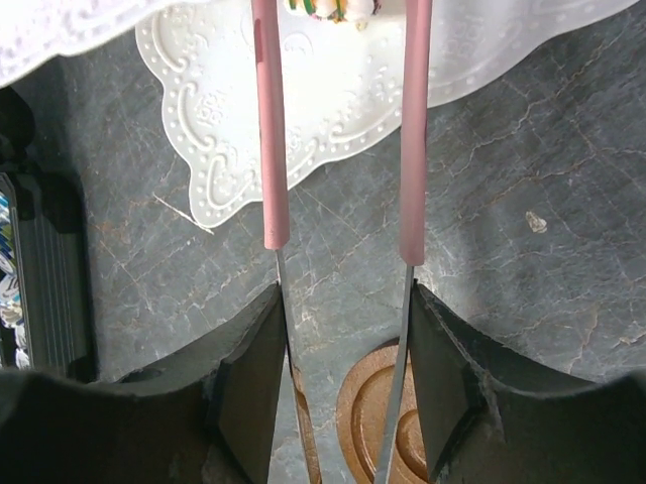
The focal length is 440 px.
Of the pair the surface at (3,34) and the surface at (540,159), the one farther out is the surface at (540,159).
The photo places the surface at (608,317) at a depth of seven inches.
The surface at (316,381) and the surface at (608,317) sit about six inches from each other.
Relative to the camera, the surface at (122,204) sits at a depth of fourteen inches.
